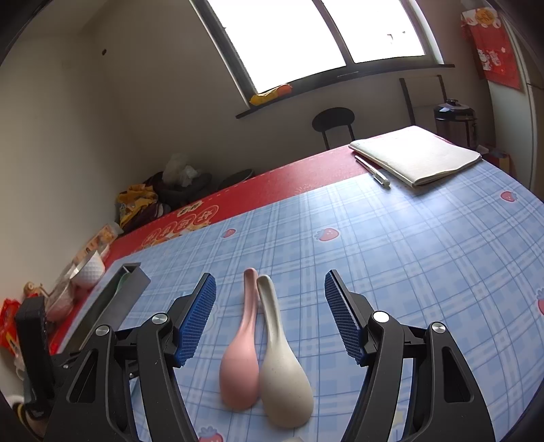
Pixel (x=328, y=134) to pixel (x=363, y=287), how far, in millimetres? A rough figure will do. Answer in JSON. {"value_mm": 1112}
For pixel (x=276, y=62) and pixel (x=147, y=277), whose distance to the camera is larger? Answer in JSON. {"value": "pixel (x=276, y=62)"}
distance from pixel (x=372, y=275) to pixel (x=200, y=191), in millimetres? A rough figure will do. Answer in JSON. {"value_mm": 1164}
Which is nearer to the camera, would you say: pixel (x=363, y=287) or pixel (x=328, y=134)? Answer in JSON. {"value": "pixel (x=363, y=287)"}
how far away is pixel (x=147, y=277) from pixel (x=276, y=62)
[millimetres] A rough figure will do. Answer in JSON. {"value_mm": 1341}
